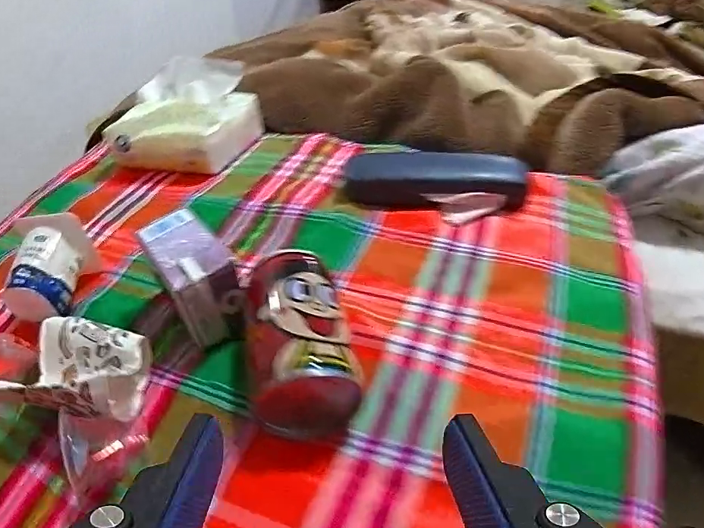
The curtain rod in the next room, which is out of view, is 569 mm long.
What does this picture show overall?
A gripper's two dark fingers reach toward a table with a colourful plaid cloth holding a red can, a small carton, a tissue pack, a dark case and other small items, with a brown blanket behind.
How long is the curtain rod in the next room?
569 mm
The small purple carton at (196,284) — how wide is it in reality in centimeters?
3.8
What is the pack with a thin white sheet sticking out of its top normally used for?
It dispenses tissues for wiping hands, faces or small spills.
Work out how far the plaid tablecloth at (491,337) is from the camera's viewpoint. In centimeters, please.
25.3
